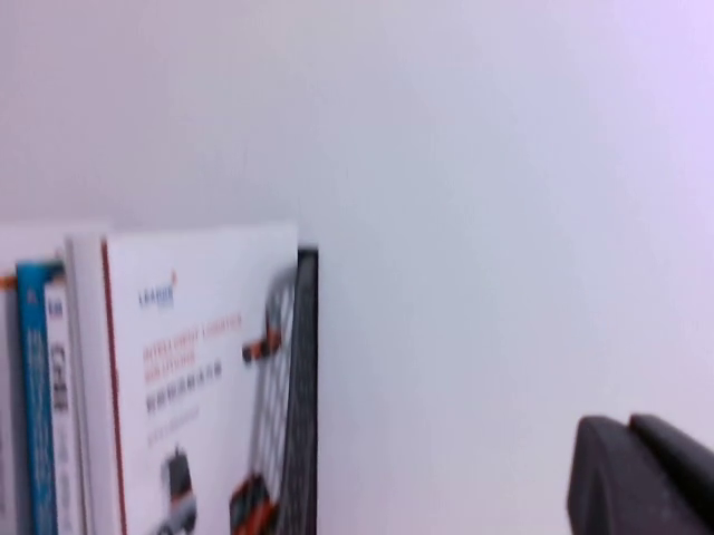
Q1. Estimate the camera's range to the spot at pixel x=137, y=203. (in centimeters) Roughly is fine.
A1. 59 cm

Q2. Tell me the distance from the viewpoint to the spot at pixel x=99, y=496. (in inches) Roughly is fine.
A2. 14 in

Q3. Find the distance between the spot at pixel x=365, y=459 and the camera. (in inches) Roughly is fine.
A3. 24 in

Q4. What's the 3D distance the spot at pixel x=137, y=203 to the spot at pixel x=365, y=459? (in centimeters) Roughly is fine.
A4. 30 cm

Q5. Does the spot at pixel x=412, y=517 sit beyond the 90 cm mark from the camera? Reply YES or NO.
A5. NO

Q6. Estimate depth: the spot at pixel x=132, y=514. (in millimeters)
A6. 373 mm

